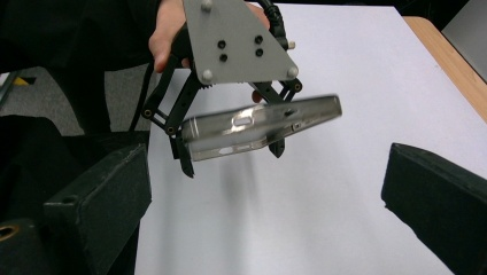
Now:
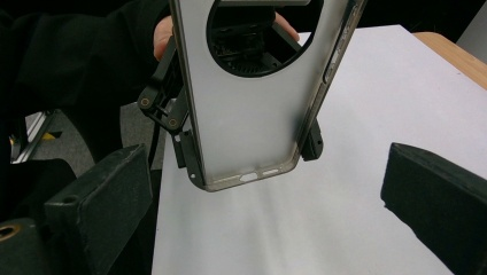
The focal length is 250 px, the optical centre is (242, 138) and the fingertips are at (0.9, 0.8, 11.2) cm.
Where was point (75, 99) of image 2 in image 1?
[65, 62]
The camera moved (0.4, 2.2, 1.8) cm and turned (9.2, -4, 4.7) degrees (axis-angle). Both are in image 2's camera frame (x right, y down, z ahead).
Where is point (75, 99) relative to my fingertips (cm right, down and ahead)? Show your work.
In image 1: (65, 62)
Lens distortion: small
With the camera's turn undone = (65, 62) rotated by (-9.2, 4, -4.7) degrees = (91, 119)
Shift in y = 119 - 99 = 20 px
Pixels from centre = 119 - 138 = -19 px
Depth = (focal length * move down - pixels from centre * move ahead) / shift = (250 * 2.2 - (-19) * 1.8) / 20 = (550 - (-34.2)) / 20 = 584.2 / 20 = 29.2 cm
Right of the camera: about -19.7 cm
Down from the camera: about -4.6 cm
From the fingertips = (right, down, depth) - fingertips = (-19.7, -4.6, 29.2) - (0.9, 0.8, 11.2) = (-20.6, -5.4, 18.0) cm
Would closing now pinch that exact spot? no
